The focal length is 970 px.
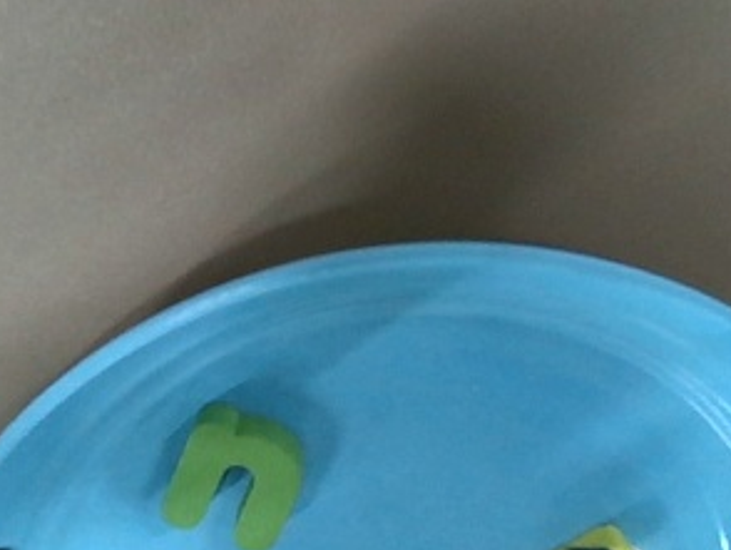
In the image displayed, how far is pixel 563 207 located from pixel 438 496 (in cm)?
6.1

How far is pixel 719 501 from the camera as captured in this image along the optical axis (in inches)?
7.47

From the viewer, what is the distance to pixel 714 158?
0.579 feet

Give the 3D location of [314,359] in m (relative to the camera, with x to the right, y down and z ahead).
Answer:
(-0.009, 0.015, 0.176)

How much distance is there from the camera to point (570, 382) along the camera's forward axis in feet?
0.589

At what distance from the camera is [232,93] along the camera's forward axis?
0.545ft

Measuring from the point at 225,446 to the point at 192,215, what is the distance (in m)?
0.042

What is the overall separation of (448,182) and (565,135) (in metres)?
0.023

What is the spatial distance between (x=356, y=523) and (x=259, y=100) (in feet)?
0.277

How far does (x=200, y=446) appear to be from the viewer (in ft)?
0.573

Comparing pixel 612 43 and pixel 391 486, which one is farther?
pixel 391 486

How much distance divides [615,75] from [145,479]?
11.4 cm

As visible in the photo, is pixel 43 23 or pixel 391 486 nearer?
pixel 43 23

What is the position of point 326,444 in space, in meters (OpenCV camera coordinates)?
(-0.007, 0.032, 0.185)

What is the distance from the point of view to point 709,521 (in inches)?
7.55

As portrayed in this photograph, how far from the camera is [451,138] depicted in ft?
0.564

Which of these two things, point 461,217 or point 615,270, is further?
point 461,217

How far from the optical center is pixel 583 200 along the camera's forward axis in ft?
0.582

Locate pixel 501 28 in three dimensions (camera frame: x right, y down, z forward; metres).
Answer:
(0.024, -0.043, 0.166)

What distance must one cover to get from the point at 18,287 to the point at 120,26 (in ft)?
0.169

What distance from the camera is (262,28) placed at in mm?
163
